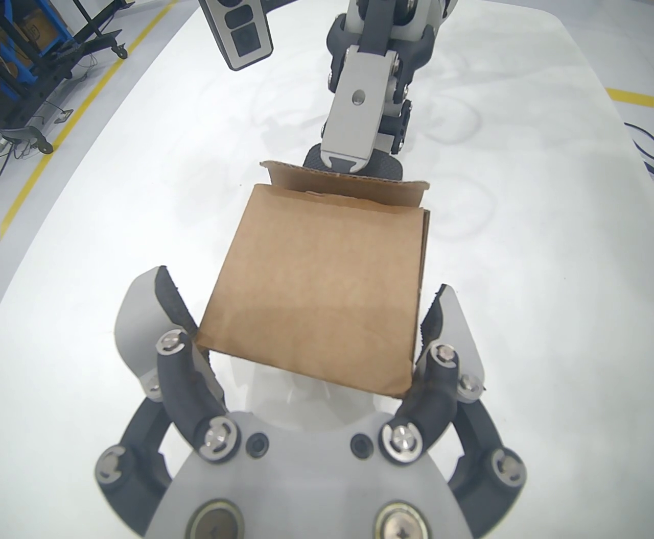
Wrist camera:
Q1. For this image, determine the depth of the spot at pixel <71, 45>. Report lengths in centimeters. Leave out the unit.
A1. 161.0

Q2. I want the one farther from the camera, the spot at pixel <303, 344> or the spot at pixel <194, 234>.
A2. spot at pixel <194, 234>

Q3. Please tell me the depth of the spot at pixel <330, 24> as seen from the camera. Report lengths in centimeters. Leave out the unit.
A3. 32.2

